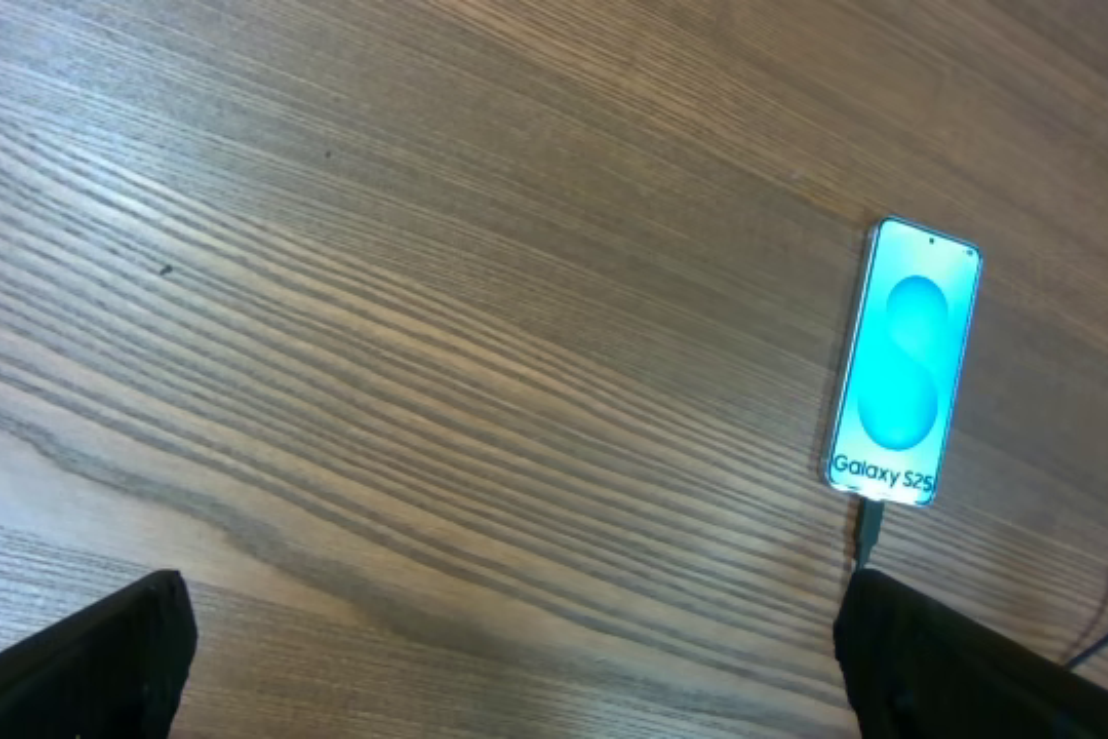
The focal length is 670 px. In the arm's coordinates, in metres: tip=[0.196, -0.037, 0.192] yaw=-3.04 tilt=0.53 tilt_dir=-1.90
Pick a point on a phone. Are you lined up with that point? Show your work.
Phone: at (891, 428)
Going straight down, the gripper lands at: (407, 453)
Offset right in the picture ≈ 0.251 m
Offset up in the picture ≈ 0.011 m
Picture right, in the arm's axes = (cos(yaw), sin(yaw)) = (cos(-3.04), sin(-3.04)) = (-0.995, -0.101)
Picture up, in the arm's axes = (-sin(yaw), cos(yaw)) = (0.101, -0.995)
Move = offset right × picture right + offset up × picture up = 0.251 × (-0.995, -0.101) + 0.011 × (0.101, -0.995) = (-0.249, -0.036) m
Target = tip + move = (0.196, -0.037) + (-0.249, -0.036) = (-0.053, -0.073) m
Length of the move = √((-0.249)² + (-0.036)²) = 0.252 m
Lined up (within 0.02 m)? 0.252 ≥ 0.02, so no
